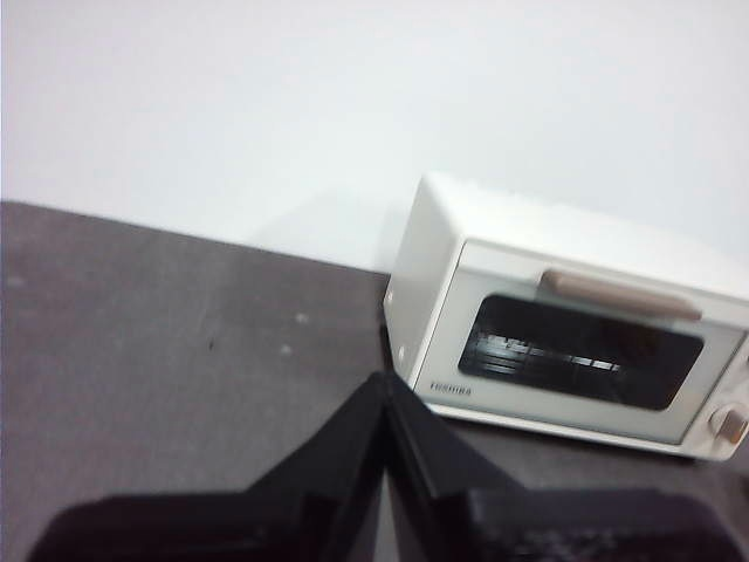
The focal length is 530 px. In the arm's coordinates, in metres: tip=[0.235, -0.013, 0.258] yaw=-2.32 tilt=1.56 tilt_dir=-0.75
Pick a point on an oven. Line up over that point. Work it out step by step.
Oven: at (562, 340)
Going straight down, the gripper lands: below the image
Gap right in the image: about 0.196 m
Gap up in the image: about 0.330 m
Image right, in the arm's axes = (cos(yaw), sin(yaw)) = (cos(-2.32), sin(-2.32)) = (-0.681, -0.732)
Image up, in the arm's axes = (-sin(yaw), cos(yaw)) = (0.732, -0.681)
Move = gap right * image right + gap up * image up = 0.196 * (-0.681, -0.732) + 0.330 * (0.732, -0.681) = (0.108, -0.368) m
Goal = tip + move = (0.235, -0.013) + (0.108, -0.368) = (0.343, -0.381) m
Distance to move = sqrt(0.108^2 + (-0.368)^2) = 0.384 m
Lined up already (within 0.02 m)? 0.384 >= 0.02, so no
